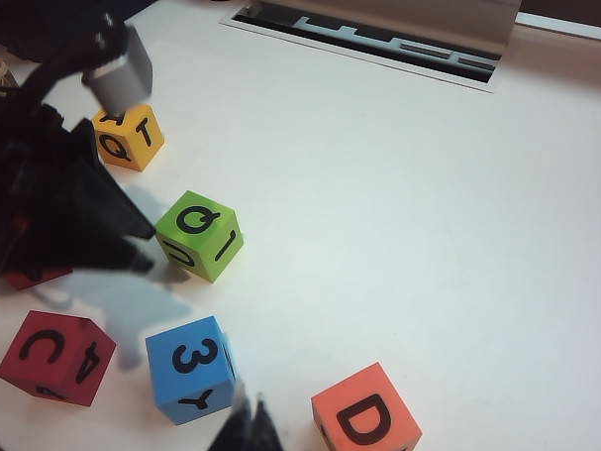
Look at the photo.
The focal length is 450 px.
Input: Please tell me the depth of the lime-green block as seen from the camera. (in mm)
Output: approximately 372mm
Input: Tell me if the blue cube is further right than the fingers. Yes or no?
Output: no
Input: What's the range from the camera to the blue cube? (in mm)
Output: approximately 304mm
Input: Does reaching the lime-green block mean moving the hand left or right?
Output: left
